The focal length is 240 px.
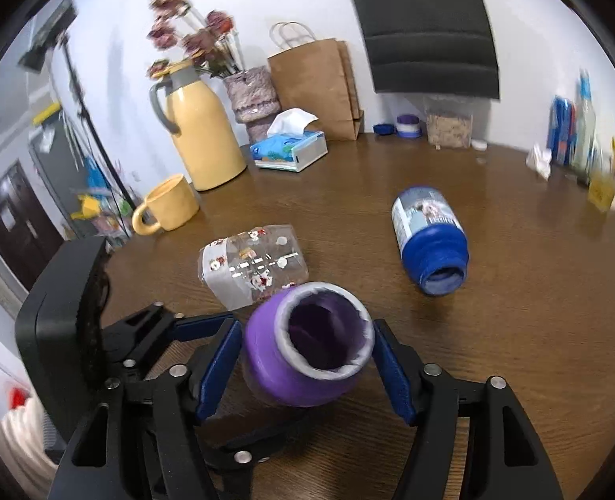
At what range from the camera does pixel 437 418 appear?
50 mm

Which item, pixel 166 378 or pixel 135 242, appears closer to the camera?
pixel 166 378

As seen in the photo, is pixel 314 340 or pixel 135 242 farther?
pixel 135 242

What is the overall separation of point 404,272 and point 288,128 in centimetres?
37.6

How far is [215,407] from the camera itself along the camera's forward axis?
0.230 feet

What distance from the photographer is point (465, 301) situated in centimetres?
18.4

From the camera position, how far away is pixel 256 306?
239 mm

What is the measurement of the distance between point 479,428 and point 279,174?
485 millimetres

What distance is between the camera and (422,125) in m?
0.483

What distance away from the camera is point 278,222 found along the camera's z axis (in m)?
0.341

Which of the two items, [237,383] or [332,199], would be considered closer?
[237,383]

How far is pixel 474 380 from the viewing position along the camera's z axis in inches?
5.18

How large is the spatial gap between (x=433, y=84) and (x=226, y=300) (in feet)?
1.550

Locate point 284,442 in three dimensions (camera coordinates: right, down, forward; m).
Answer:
(-0.012, 0.100, 0.097)

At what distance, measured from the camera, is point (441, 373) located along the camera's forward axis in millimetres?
69

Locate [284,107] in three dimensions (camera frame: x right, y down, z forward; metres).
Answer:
(-0.060, -0.383, 0.571)

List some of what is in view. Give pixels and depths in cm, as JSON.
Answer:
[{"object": "brown wooden table", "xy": [505, 345], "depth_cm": 14.0}, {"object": "white printed label", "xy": [419, 216], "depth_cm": 19.0}]

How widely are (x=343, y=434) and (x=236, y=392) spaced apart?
9.6 centimetres
